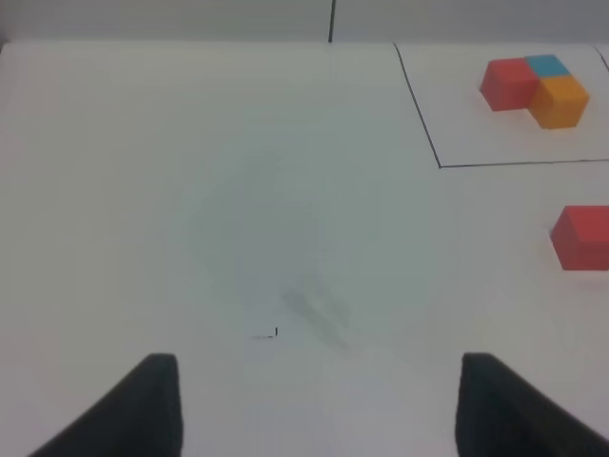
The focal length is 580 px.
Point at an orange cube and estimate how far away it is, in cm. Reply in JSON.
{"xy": [559, 102], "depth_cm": 59.5}
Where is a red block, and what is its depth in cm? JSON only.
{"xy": [580, 233], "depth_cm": 46.7}
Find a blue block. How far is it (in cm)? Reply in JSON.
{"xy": [546, 66], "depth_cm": 63.3}
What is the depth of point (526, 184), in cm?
55.9
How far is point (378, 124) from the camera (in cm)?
61.6
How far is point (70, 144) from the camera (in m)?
0.575
